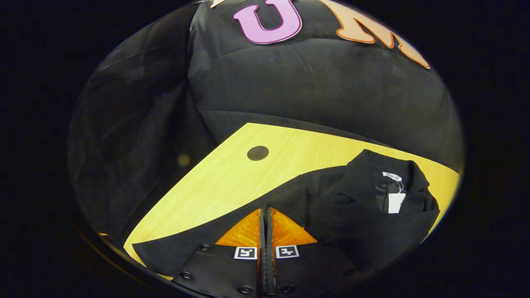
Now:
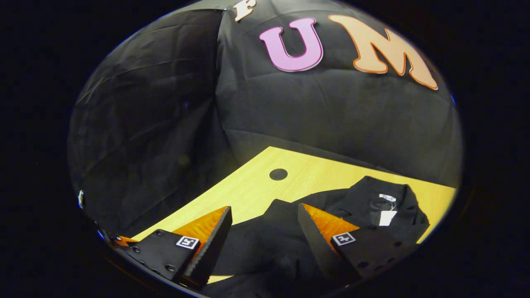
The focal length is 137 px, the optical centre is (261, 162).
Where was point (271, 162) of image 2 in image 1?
[249, 139]
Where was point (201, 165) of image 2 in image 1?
[179, 153]
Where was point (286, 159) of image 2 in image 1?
[266, 134]
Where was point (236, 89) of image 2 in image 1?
[209, 69]
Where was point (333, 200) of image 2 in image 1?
[328, 181]
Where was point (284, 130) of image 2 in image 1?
[263, 105]
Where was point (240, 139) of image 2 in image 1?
[218, 120]
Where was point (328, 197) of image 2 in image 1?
[321, 178]
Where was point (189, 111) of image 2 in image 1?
[161, 97]
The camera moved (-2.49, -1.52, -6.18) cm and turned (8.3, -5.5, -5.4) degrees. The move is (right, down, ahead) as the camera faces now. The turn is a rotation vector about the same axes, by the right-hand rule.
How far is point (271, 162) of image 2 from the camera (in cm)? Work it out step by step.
Match in image 1: (249, 139)
Lens distortion: small
Corrected for the turn = (249, 139) rotated by (-8.3, 5.5, 5.4) degrees = (264, 159)
Disparity in x = 264 − 271 = -7 px, too small to triangulate
Depth ≈ 43.6 cm
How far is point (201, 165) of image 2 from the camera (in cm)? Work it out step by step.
Match in image 1: (179, 153)
Lens distortion: too large to triangulate
Depth ≈ 72.5 cm
